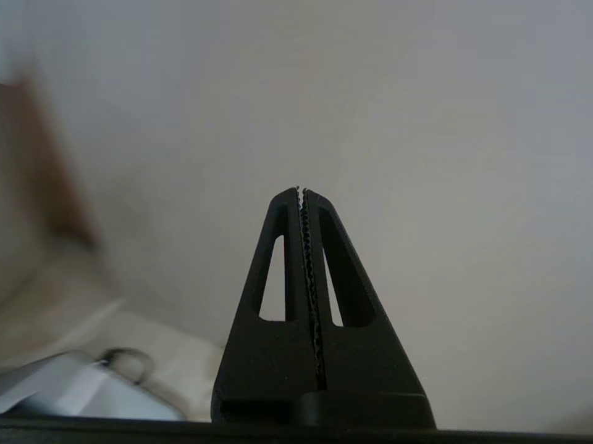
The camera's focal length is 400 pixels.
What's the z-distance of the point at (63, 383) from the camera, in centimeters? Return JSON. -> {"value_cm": 63.3}
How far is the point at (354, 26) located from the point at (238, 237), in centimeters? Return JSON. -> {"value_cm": 35.9}
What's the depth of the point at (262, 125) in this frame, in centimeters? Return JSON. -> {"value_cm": 44.4}
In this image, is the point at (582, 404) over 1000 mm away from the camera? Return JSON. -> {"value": false}
